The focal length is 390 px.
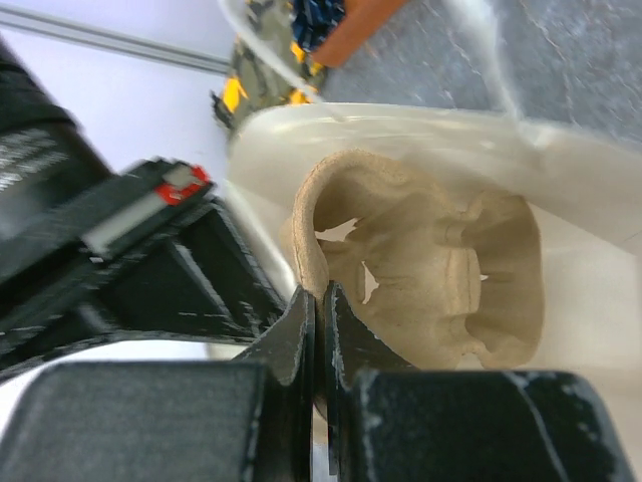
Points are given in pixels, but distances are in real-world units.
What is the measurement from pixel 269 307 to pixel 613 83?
13.33 inches

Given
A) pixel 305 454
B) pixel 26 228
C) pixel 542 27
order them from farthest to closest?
pixel 542 27, pixel 26 228, pixel 305 454

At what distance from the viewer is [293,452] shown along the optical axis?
0.193 ft

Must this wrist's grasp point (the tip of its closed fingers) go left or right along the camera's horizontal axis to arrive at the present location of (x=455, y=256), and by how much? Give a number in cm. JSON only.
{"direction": "right", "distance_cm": 5.9}

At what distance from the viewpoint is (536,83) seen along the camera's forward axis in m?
0.37

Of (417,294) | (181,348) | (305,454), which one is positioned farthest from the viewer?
(181,348)

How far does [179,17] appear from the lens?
76.5 cm

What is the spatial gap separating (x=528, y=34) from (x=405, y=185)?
31.3 centimetres

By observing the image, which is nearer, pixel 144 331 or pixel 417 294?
pixel 144 331

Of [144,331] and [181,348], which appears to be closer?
[144,331]

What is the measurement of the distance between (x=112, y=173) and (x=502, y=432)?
0.562 ft

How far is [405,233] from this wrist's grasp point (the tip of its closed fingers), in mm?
51

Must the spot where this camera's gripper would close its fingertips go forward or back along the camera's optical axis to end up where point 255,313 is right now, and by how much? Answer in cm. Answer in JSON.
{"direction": "forward", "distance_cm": 3.0}

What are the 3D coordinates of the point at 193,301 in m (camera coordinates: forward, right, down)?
(0.164, -0.056, 0.025)

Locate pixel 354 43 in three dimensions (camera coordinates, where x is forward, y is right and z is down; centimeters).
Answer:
(54.7, 3.9, -27.8)

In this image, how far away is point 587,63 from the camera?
33.5cm

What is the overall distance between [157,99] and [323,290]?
824mm

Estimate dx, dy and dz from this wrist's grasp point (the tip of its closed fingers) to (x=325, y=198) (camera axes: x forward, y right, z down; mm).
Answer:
(5, 1, -36)

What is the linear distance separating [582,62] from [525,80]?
4.9 centimetres

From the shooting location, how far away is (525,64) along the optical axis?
0.38m

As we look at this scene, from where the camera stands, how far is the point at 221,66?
90.4 cm

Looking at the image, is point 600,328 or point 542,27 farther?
point 542,27

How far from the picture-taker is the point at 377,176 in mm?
160

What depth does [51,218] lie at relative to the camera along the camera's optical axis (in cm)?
12.5

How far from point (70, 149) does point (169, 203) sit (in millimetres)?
42

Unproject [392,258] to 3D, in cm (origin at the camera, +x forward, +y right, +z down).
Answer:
(17.6, 3.0, 0.7)

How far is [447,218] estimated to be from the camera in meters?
0.17
